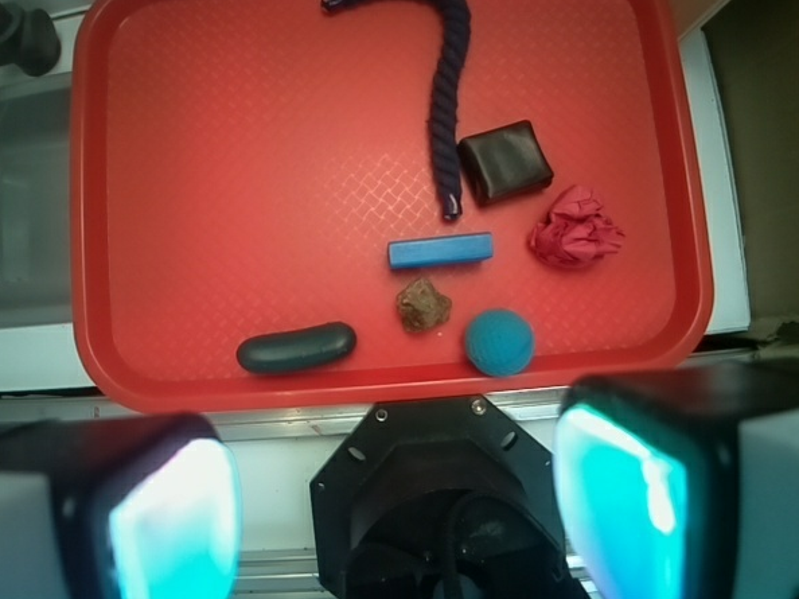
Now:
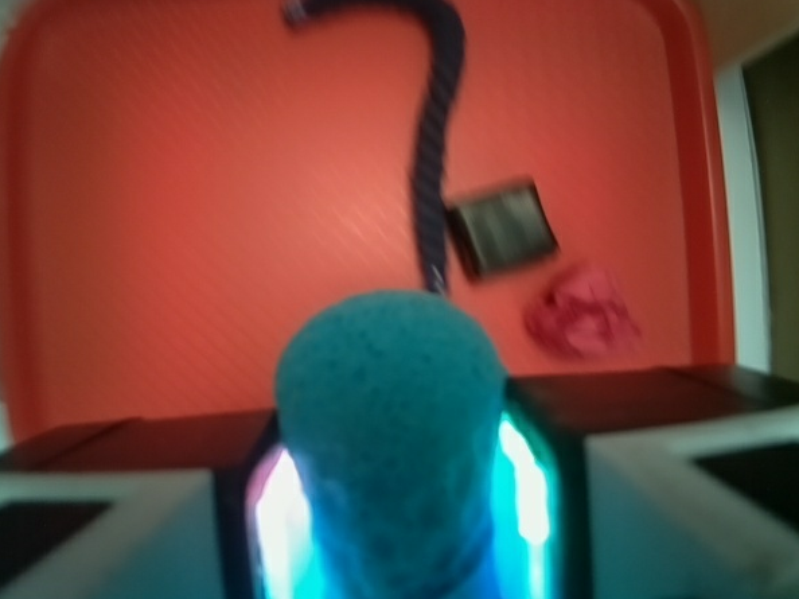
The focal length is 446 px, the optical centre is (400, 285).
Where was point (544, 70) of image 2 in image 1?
[535, 41]
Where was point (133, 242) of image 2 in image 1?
[196, 183]
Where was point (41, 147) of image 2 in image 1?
[117, 107]
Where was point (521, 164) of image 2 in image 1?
[520, 114]
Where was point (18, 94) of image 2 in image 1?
[98, 64]
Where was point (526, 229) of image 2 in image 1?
[526, 161]
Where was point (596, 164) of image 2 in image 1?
[583, 115]
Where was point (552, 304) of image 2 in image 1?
[551, 226]
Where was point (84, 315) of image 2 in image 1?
[150, 245]
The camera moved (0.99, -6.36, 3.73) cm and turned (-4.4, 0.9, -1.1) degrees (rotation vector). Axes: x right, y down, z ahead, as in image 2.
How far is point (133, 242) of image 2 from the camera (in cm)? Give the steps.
Same point in image 1: (196, 183)
Lens distortion: small
Corrected for the turn = (196, 183) rotated by (4.4, -0.9, 1.1) degrees = (185, 141)
Parallax in y = 141 - 242 = -101 px
Pixels from centre = 141 - 285 = -144 px
Depth = (focal length × move down - pixels from centre × move ahead) / parallax = (446 × (-6.36) - (-144) × 3.73) / (-101) = (-2836.56 - (-537.12)) / (-101) = -2299.44 / (-101) = 22.8 cm
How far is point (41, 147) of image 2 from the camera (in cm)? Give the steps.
Same point in image 1: (117, 107)
Lens distortion: too large to triangulate
Estimated depth ≈ 22.2 cm
